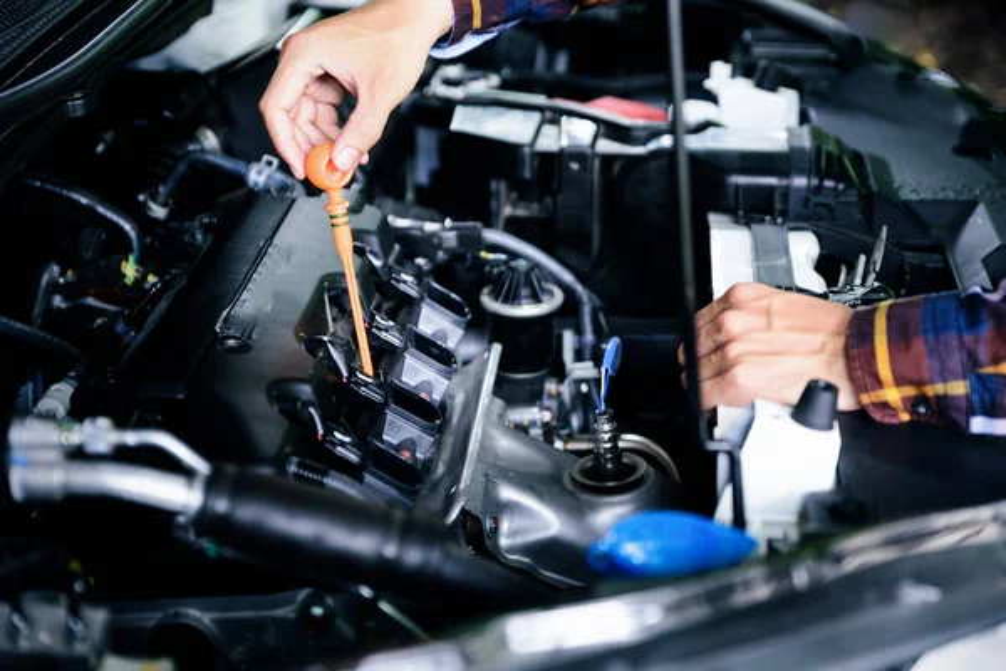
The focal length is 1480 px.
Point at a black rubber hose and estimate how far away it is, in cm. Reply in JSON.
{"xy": [351, 542], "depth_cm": 82.1}
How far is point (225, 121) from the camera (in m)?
1.426
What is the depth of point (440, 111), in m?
1.470
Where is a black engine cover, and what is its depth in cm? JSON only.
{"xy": [245, 326], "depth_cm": 105.8}
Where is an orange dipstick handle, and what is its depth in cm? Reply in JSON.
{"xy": [341, 235], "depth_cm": 107.7}
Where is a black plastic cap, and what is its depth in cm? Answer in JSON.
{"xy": [520, 286], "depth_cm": 129.3}
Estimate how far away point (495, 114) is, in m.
1.439
